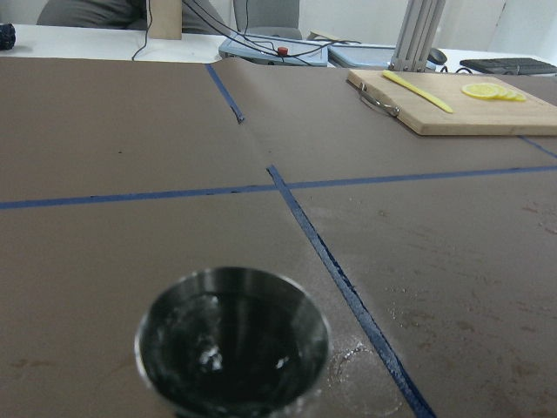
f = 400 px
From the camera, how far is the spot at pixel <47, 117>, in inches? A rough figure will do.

I'd estimate 18 inches.

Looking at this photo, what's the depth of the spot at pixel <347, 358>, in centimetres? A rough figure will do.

24 centimetres from the camera.

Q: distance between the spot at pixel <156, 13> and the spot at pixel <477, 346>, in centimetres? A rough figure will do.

I'd say 120 centimetres.

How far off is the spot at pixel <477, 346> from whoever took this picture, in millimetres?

Maybe 258 millimetres.

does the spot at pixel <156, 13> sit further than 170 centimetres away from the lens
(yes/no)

no

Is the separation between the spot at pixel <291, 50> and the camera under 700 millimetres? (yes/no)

no

